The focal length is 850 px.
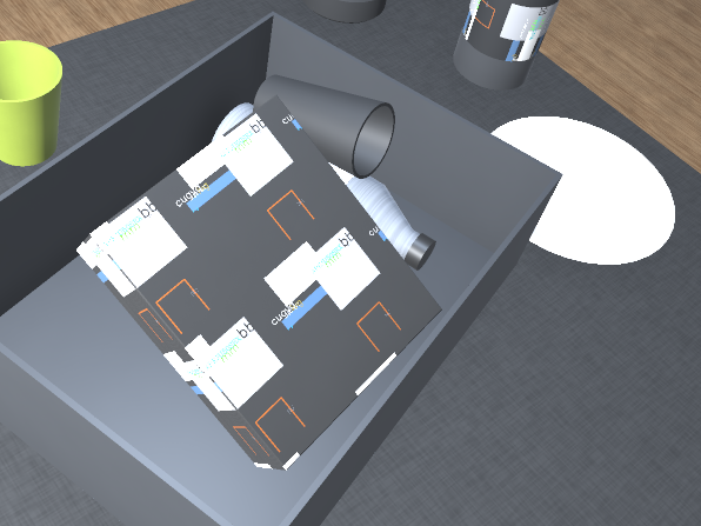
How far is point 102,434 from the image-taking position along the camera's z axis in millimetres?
490

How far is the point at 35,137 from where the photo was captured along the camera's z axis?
735 millimetres

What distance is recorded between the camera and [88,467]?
0.546 metres

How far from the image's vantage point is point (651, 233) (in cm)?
82.1

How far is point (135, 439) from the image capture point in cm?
61.3

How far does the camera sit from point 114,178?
688 mm

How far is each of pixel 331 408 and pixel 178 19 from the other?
1.843 ft

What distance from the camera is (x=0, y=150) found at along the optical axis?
74.4cm

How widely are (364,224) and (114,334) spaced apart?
229mm

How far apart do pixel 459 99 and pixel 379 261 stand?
403 mm

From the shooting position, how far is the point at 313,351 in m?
0.546

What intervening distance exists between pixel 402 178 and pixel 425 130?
6.6cm

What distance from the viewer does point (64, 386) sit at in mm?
629

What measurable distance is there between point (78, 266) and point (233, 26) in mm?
374

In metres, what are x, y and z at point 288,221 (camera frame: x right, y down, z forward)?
(-0.041, -0.027, 0.554)

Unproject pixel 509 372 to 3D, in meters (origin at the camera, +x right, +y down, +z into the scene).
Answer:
(0.133, 0.091, 0.712)

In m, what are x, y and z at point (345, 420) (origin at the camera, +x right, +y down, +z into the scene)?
(-0.004, 0.121, 0.653)

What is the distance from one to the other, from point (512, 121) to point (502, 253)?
28.3 cm
